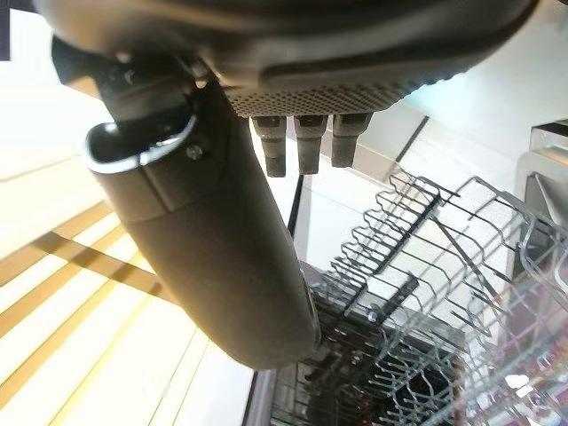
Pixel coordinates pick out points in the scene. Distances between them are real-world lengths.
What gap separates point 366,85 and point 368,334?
577mm

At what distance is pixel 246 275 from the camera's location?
0.070 metres

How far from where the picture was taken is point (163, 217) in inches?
2.39

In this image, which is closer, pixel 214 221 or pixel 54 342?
pixel 214 221

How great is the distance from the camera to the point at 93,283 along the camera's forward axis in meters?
0.923

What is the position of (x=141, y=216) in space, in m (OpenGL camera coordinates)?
(-0.032, 0.001, -0.061)

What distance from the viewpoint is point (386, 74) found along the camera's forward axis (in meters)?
0.062

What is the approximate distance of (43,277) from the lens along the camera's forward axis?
0.863m

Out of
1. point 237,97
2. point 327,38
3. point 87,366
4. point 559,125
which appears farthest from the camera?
point 87,366

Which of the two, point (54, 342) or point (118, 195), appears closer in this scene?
point (118, 195)

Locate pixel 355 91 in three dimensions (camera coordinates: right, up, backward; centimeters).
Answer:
(1.9, 3.5, -7.3)

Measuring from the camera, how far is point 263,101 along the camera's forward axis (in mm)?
80

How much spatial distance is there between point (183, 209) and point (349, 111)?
6.4 centimetres

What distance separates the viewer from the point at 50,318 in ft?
2.585

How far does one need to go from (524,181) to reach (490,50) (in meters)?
0.457

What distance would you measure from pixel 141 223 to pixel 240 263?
25 millimetres

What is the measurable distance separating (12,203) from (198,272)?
1.172 metres

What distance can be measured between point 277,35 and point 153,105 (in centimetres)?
2.7

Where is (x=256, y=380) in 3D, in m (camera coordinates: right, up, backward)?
(-0.034, -0.198, -0.334)

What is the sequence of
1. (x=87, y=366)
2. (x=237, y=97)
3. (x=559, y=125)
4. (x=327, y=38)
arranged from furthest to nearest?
1. (x=87, y=366)
2. (x=559, y=125)
3. (x=237, y=97)
4. (x=327, y=38)

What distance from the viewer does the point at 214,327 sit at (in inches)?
3.13

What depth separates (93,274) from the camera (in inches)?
37.23
